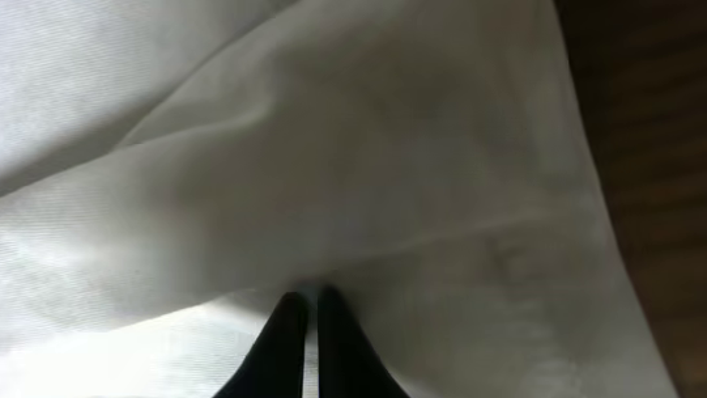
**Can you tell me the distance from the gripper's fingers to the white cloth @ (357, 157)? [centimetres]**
3.9

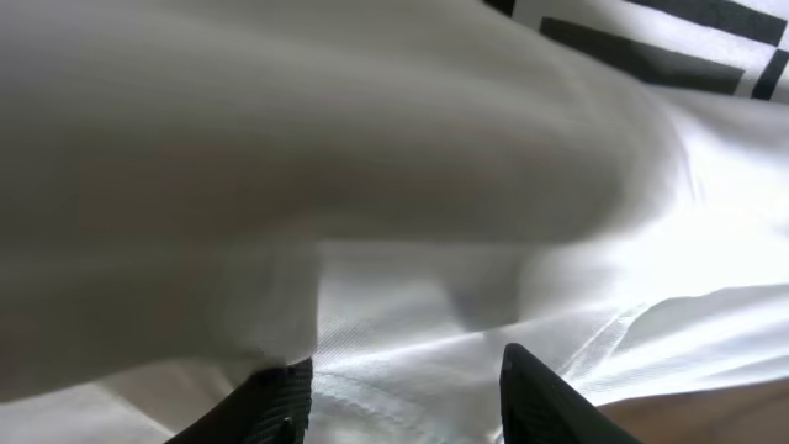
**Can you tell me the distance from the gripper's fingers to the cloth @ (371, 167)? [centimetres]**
4.7

